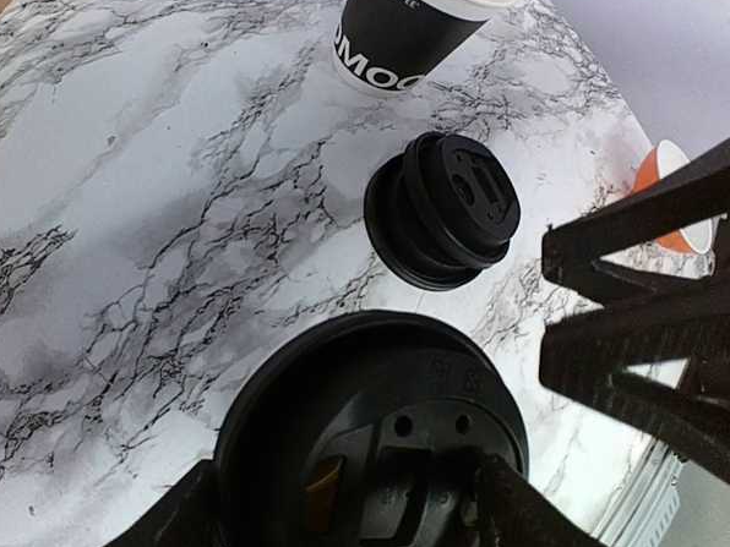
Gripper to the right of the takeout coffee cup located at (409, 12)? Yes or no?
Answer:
no
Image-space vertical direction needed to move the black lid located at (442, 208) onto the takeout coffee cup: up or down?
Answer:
up
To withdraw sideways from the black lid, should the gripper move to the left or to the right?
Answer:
left
